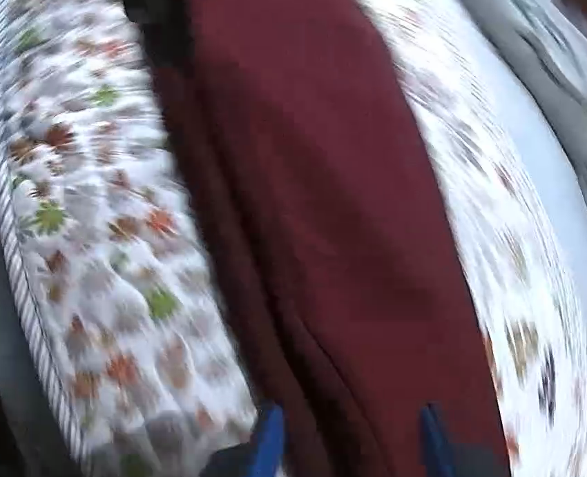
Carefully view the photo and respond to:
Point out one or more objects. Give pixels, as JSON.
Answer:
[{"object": "pants", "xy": [322, 190]}]

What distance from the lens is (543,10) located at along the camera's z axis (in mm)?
998

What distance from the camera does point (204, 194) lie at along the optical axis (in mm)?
180

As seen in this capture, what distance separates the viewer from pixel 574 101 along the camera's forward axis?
3.558 feet

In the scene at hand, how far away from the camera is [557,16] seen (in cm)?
104.9

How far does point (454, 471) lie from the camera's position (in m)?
0.079
